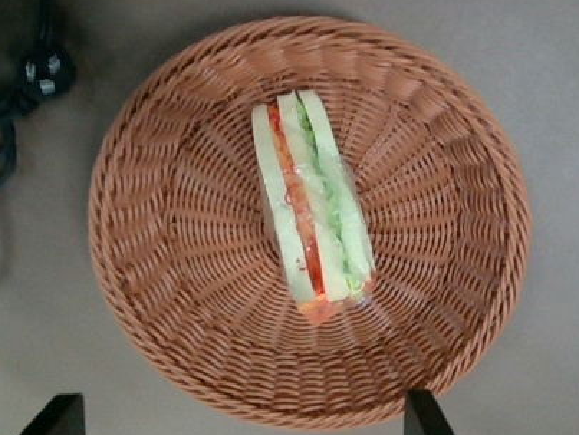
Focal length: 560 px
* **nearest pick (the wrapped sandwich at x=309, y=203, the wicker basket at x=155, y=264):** wrapped sandwich
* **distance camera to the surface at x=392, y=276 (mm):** 410
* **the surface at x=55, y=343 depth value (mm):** 482
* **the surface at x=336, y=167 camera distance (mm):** 336
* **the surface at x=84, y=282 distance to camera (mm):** 459
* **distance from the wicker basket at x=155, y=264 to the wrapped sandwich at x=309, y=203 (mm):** 152
